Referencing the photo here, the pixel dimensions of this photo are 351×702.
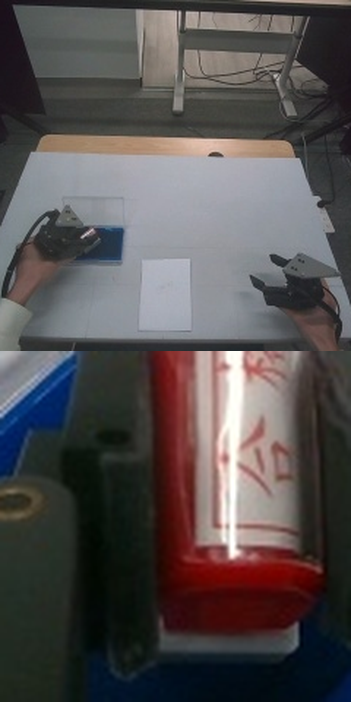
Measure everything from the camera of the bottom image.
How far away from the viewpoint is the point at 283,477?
9.7cm

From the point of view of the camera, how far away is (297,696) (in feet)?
0.407

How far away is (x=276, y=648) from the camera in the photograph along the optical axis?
11.8 cm

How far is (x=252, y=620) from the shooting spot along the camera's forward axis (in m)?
0.102

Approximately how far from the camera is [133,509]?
0.085 m

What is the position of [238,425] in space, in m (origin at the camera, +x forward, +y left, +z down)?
(0.097, -0.008, -0.013)

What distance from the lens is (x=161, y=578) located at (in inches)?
3.76

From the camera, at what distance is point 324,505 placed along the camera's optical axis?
9.9 centimetres

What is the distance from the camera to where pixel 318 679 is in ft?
0.408

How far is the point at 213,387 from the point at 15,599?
45 mm

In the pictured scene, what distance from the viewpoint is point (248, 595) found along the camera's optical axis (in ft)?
0.314

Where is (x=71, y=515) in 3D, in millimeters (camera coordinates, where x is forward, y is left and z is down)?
(78, 11, -1)

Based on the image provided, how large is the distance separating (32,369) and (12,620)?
10.3cm

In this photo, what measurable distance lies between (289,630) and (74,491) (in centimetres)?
4.7

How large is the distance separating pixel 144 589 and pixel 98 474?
1.5 centimetres

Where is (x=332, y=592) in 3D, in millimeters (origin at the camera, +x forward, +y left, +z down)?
(96, -20, 8)
